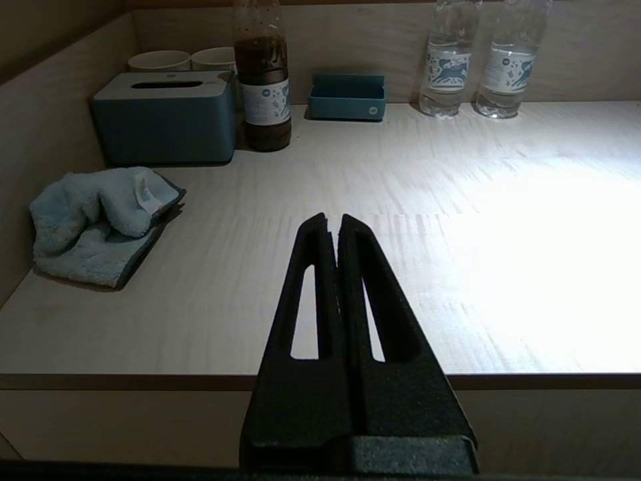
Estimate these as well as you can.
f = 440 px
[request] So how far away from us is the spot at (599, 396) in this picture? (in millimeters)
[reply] 327 millimeters
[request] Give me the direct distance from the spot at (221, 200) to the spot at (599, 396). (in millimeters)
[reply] 388 millimeters
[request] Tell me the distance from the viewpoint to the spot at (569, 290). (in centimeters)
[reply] 38.1 centimeters
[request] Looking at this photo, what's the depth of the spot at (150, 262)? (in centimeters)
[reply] 39.8 centimeters
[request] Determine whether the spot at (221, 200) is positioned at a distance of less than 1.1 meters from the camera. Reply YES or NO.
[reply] YES
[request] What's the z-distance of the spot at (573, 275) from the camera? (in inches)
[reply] 15.5 inches
